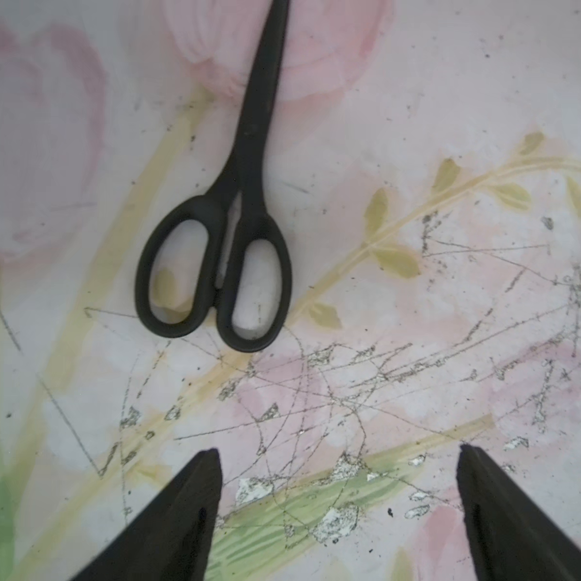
**What forward advance puts the fingertips level with the dark scissors near (205, 208)?**
About 0.089 m along the axis.

**tell me up or down in the wrist image to point at the dark scissors near (205, 208)**
Up.

**Operator question: is the dark scissors near (205, 208) on the right of the gripper? (yes/no)**
no

